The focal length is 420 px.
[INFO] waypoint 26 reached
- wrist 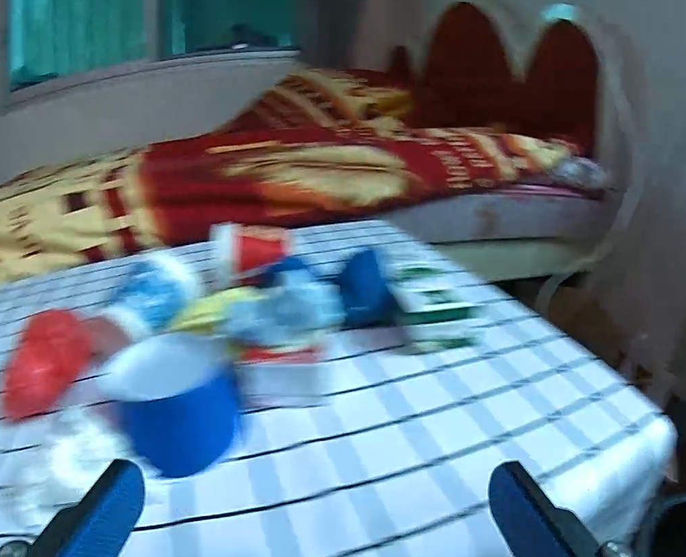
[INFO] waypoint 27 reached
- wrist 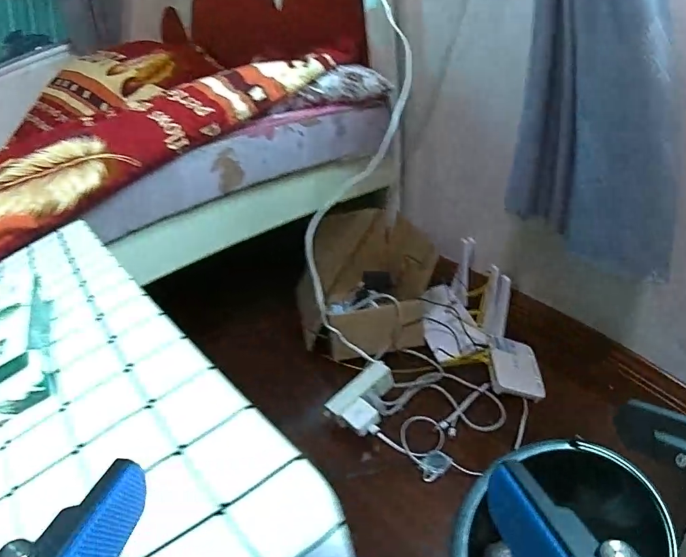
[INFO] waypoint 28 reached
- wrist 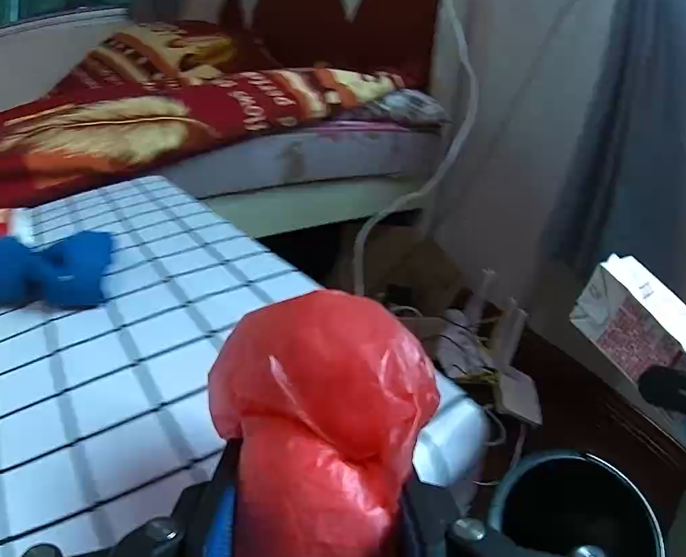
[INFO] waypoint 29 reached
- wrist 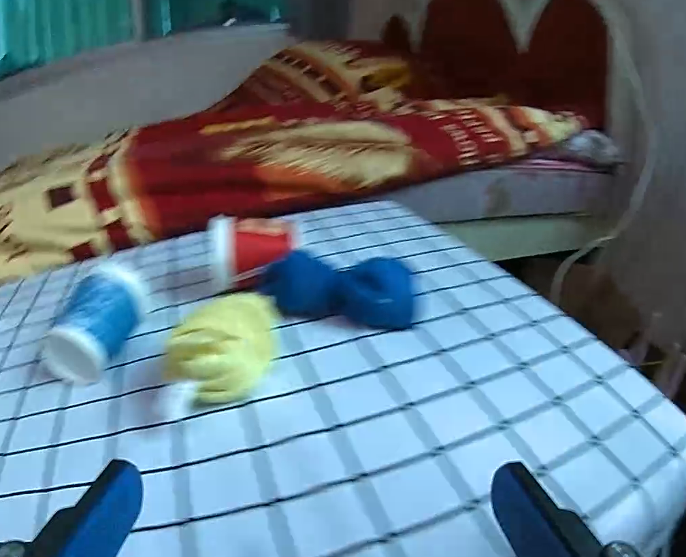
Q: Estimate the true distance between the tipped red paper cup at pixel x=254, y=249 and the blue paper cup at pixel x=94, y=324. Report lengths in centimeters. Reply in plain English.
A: distance from the tipped red paper cup at pixel x=254, y=249 to the blue paper cup at pixel x=94, y=324 is roughly 15.0 centimetres
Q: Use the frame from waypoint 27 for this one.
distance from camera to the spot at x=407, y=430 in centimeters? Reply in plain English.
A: The spot at x=407, y=430 is at a depth of 67.9 centimetres.
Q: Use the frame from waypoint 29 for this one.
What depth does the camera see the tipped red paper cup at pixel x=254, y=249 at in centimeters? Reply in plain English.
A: Seen from the camera, the tipped red paper cup at pixel x=254, y=249 lies at a depth of 35.7 centimetres.
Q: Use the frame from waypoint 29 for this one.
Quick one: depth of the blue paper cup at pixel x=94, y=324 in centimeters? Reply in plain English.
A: Seen from the camera, the blue paper cup at pixel x=94, y=324 lies at a depth of 25.8 centimetres.
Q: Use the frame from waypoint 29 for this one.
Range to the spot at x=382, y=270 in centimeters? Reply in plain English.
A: The spot at x=382, y=270 appears at a camera distance of 30.6 centimetres.
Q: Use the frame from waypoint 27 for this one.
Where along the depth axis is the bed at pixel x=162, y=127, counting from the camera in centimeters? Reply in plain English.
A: The estimated depth of the bed at pixel x=162, y=127 from the camera is 59.5 centimetres.
